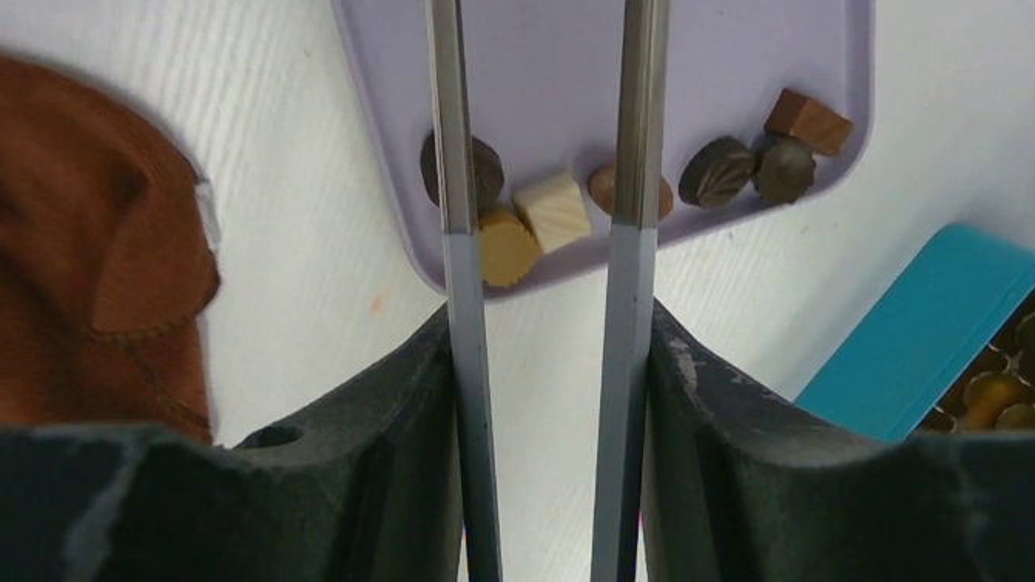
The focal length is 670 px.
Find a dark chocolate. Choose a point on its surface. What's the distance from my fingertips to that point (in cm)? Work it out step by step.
Where the fingertips would meet: at (552, 297), depth ~ 14.9 cm
Dark chocolate: at (721, 169), depth ~ 28.7 cm
Forward = object depth - fingertip depth = 28.7 - 14.9 = 13.8 cm
Right of the fingertips ~ 7.1 cm
Down from the fingertips ~ -3.8 cm
Total distance = sqrt(forward**2 + right**2 + down**2) = sqrt(13.8**2 + 7.1**2 + (-3.8)**2) = 16.0 cm
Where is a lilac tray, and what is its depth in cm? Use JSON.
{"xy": [770, 25], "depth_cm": 28.9}
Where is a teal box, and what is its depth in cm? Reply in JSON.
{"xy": [970, 287], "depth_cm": 33.6}
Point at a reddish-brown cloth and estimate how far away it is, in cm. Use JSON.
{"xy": [57, 277], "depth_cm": 22.8}
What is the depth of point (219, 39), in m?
0.224
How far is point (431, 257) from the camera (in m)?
0.269
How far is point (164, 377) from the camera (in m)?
0.245
